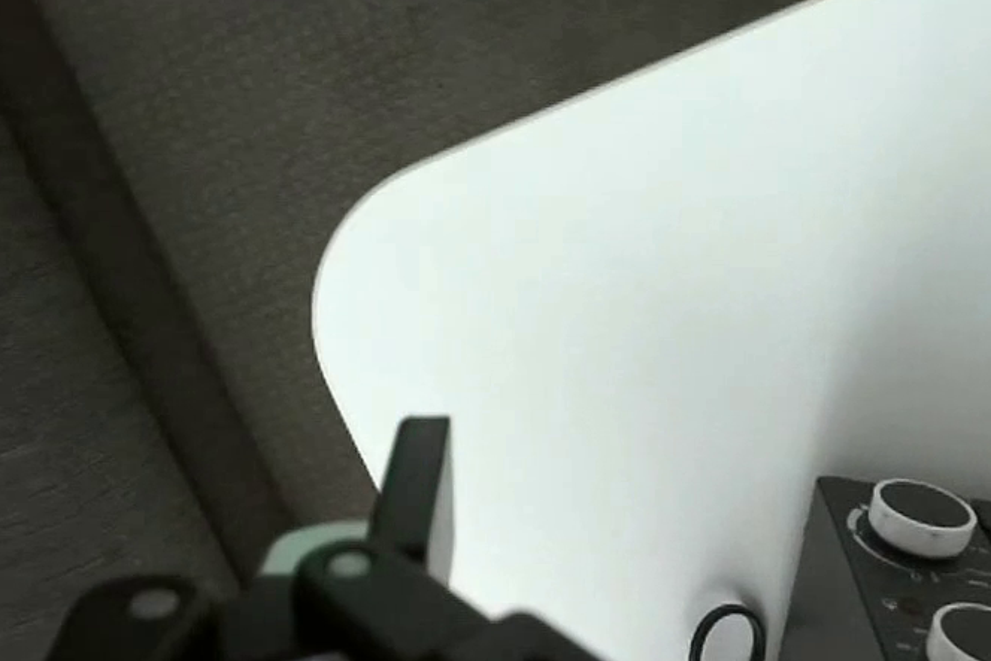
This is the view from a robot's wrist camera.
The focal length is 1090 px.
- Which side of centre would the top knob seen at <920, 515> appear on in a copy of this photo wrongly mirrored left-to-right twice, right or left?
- right
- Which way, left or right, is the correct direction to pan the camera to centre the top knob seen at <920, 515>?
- right
